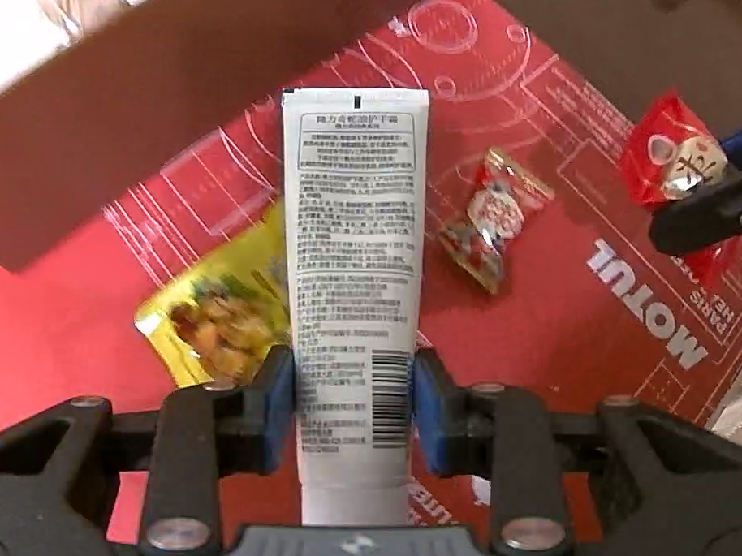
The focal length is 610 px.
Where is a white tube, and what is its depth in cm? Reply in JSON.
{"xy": [356, 144], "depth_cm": 17.1}
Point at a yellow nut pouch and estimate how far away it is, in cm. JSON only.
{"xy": [216, 321], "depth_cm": 26.5}
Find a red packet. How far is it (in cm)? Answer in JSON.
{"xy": [672, 152], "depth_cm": 19.2}
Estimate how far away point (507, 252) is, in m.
0.303
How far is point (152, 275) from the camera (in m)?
0.287
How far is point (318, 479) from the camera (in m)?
0.147
